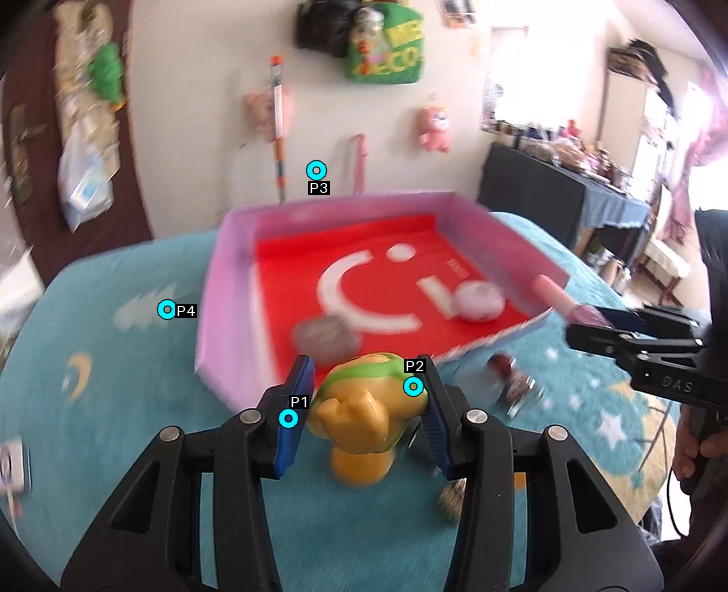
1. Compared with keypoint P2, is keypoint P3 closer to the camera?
No.
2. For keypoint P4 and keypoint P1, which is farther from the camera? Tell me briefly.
The farther one is keypoint P4.
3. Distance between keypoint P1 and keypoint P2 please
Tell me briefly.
About 4.3 centimeters apart.
